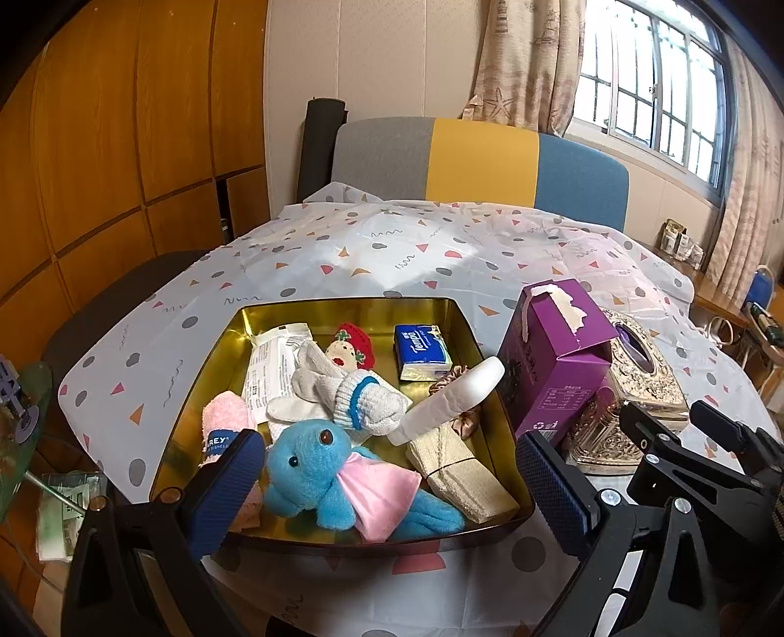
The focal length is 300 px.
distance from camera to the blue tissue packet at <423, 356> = 0.31 m
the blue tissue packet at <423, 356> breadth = 0.06 m
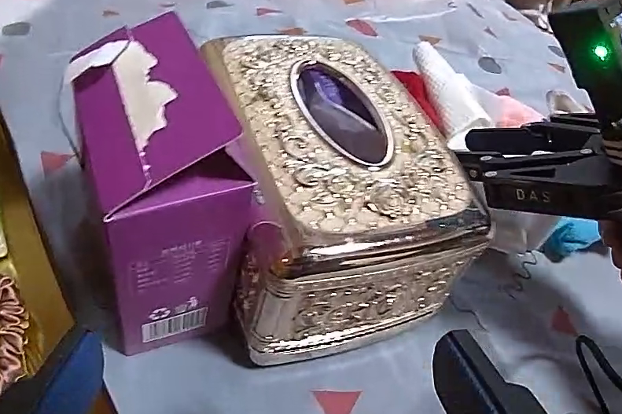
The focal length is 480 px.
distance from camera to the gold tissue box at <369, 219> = 0.20 m
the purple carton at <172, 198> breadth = 0.06 m
